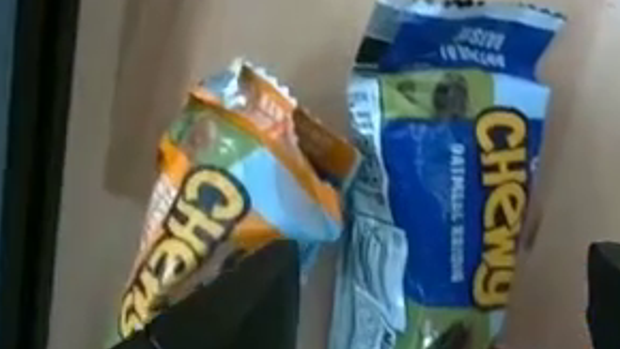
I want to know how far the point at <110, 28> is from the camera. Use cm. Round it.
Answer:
approx. 14 cm
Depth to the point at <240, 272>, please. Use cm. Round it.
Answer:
approx. 9 cm
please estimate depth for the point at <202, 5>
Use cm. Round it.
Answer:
approx. 13 cm
